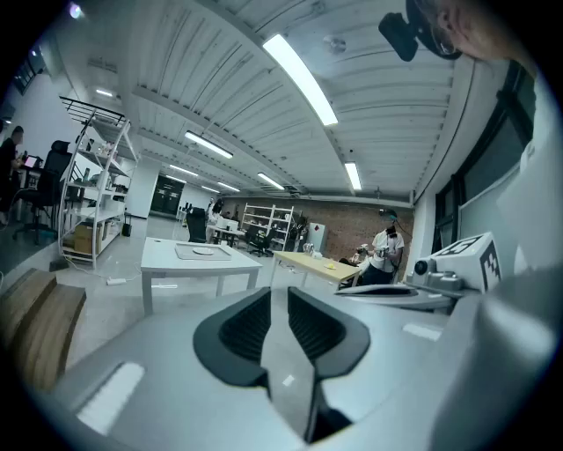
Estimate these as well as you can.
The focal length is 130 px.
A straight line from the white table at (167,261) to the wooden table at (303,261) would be 1081mm long.
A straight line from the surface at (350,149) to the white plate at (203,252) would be 2144mm long.
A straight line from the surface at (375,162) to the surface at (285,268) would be 2629mm long.
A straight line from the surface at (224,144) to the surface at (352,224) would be 3383mm long.
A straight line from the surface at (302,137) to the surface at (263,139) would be 655mm long.
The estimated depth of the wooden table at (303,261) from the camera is 1251mm.
